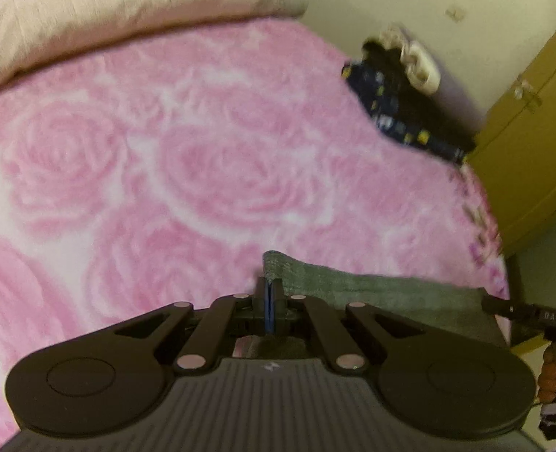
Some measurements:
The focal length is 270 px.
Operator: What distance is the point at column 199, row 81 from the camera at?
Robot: about 11.6 inches
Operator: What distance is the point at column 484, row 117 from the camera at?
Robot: about 17.7 inches
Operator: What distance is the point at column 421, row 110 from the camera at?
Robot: about 16.1 inches
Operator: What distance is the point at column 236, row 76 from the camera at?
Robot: about 13.3 inches
